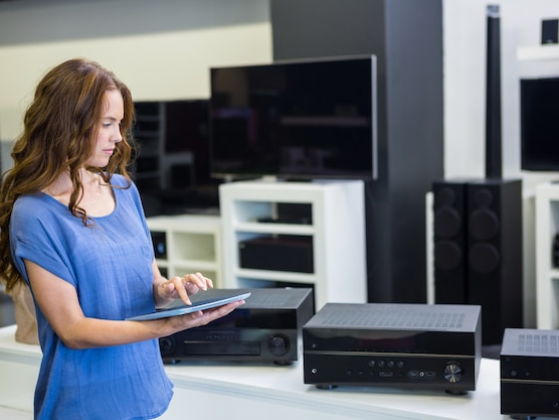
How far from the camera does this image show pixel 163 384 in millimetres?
1668

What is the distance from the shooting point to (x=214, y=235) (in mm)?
4148

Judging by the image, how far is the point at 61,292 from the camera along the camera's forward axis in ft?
4.94

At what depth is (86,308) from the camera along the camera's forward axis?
1.55 metres

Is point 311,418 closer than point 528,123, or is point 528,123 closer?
point 311,418

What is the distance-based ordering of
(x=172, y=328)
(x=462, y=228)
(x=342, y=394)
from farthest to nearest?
(x=462, y=228) > (x=342, y=394) > (x=172, y=328)

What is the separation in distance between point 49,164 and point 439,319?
889 mm

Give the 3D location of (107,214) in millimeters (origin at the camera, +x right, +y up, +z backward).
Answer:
(-313, -7, -1626)

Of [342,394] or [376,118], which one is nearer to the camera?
[342,394]

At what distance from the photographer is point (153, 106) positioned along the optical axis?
438cm

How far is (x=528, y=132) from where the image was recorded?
12.6 ft

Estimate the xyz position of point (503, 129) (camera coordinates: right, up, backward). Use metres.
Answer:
(1.07, 0.39, -4.29)

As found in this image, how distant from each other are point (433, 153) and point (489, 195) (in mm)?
587

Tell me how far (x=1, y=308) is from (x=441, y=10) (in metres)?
3.01

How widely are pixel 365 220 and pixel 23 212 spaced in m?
2.62

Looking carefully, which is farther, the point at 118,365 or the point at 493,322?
the point at 493,322

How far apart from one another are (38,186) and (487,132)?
9.21 ft

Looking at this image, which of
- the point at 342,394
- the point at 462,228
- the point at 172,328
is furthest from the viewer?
the point at 462,228

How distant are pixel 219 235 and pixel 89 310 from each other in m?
2.52

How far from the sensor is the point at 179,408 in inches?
80.2

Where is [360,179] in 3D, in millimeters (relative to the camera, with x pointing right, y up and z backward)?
(346, 129, -3825)

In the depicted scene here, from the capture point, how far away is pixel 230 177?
4125 millimetres

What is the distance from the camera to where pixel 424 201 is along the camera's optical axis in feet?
13.9
